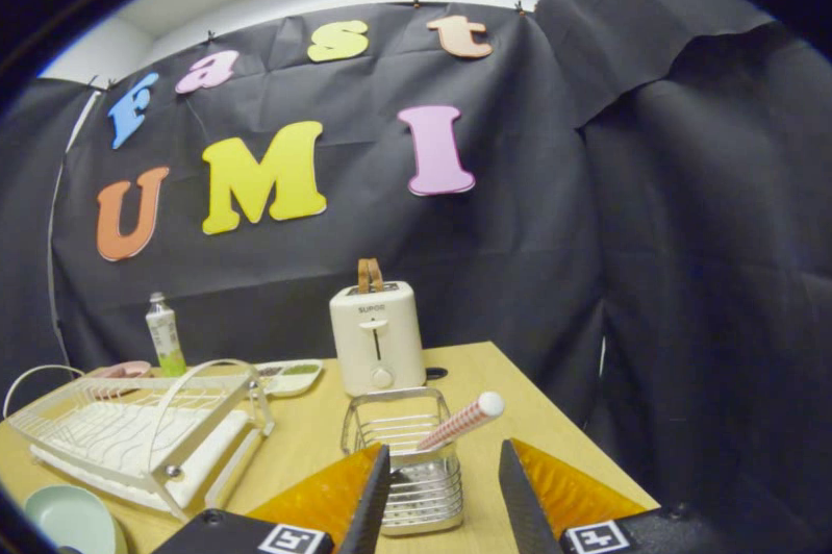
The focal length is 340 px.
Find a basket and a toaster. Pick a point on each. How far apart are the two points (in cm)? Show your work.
Basket: pixel (424, 506), depth ≈ 19.7 cm
Toaster: pixel (374, 316), depth ≈ 44.2 cm
Gap in the image plane ≈ 17.2 cm
Depth gap = 44.2 − 19.7 = 24.5 cm
Distance = √(gap in the image plane² + depth gap²) = √(17.2² + 24.5²) = 29.9 cm
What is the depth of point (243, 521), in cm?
6.2
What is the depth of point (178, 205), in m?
0.637
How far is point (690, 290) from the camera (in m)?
0.519
